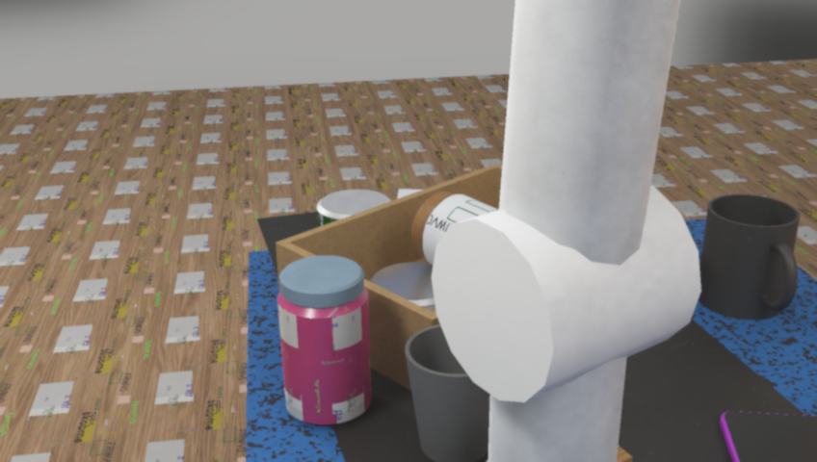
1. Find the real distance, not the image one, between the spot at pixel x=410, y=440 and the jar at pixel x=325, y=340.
about 0.101 m
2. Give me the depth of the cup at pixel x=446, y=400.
about 0.620 m
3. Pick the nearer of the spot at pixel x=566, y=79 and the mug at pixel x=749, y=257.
the spot at pixel x=566, y=79
